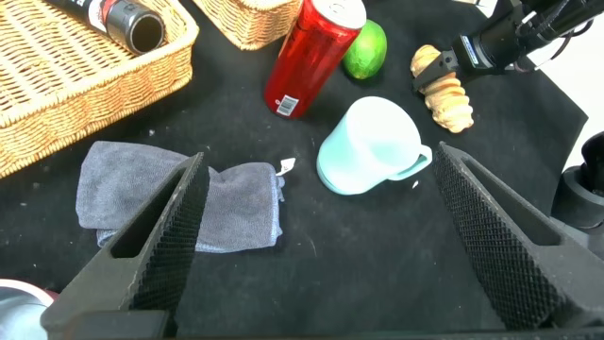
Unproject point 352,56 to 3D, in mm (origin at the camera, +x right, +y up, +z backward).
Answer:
(74, 148, -399)

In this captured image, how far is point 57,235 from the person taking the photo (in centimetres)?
24.3

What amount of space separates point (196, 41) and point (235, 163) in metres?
0.17

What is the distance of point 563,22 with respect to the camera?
1.059ft

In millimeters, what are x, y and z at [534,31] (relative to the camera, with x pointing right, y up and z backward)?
(268, 154, -339)

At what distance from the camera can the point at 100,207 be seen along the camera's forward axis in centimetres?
23.4

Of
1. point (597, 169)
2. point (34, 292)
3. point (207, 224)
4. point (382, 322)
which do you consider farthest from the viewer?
point (597, 169)

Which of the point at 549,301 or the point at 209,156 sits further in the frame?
the point at 209,156

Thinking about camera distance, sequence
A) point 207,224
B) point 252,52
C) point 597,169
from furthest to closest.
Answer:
point 597,169 > point 252,52 > point 207,224

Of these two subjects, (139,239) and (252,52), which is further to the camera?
(252,52)

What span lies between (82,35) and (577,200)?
0.69 meters

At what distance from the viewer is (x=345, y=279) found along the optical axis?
31.0cm

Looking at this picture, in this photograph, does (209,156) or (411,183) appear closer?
(209,156)

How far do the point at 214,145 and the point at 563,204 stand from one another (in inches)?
21.34

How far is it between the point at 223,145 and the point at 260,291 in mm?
150

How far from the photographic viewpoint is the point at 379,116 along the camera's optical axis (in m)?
0.29

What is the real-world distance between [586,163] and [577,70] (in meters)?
0.27

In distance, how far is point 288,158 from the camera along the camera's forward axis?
1.127ft

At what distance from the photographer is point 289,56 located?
292 mm

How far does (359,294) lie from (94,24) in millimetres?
372

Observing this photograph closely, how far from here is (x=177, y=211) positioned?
0.09 metres

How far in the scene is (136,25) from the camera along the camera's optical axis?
0.934ft

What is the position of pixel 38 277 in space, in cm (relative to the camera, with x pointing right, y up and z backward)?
(-19.6, -8.2, -22.9)
